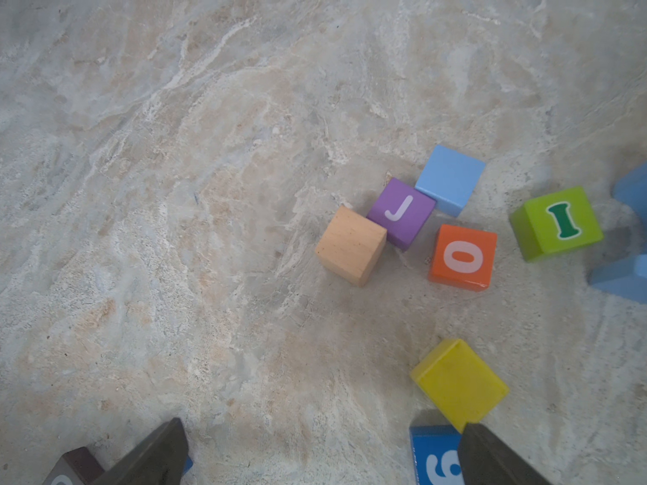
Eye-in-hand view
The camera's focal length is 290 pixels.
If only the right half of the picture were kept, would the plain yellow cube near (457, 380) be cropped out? No
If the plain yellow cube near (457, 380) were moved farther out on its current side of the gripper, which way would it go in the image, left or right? Right
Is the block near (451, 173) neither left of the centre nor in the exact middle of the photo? Yes
